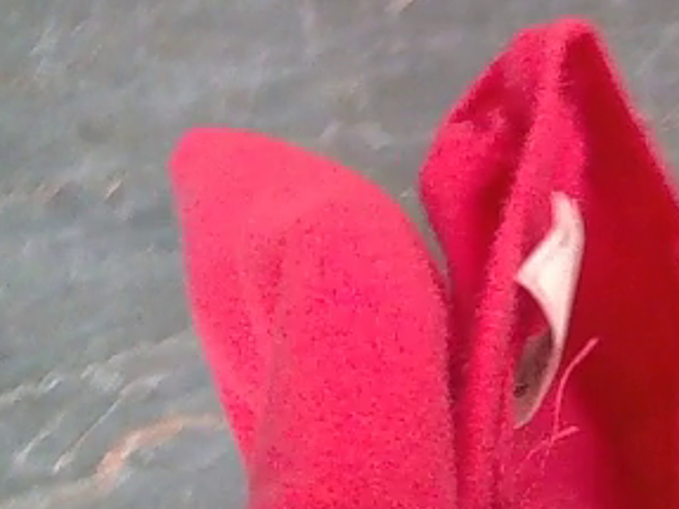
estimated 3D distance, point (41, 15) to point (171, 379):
15.2 cm.
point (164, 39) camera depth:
36.8 cm.
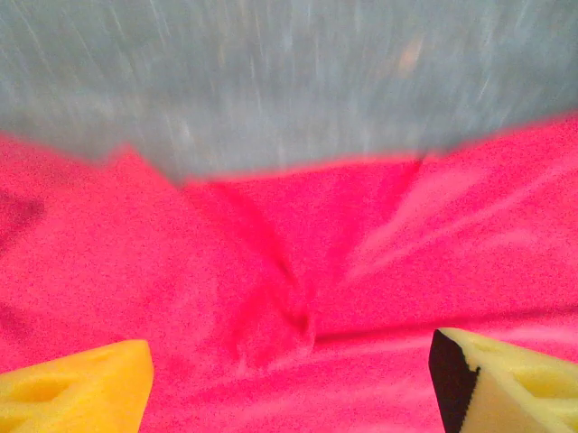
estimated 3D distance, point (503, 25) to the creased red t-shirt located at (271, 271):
23.8 cm.
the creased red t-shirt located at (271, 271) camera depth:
21.4 cm.
